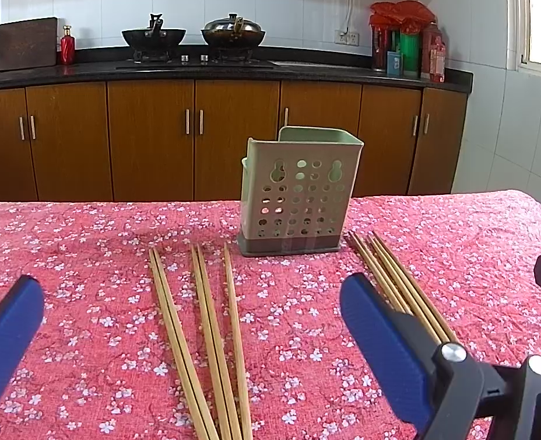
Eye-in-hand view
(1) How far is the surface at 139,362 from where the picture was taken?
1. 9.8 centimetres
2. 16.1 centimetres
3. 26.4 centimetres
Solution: 3. 26.4 centimetres
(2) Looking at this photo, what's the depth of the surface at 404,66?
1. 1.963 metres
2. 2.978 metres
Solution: 1. 1.963 metres
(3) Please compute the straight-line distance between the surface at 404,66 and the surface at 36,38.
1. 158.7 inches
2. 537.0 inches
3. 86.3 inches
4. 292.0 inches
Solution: 3. 86.3 inches
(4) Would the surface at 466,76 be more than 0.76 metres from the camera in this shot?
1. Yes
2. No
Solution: 1. Yes
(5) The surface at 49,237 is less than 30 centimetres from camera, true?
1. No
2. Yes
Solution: 1. No
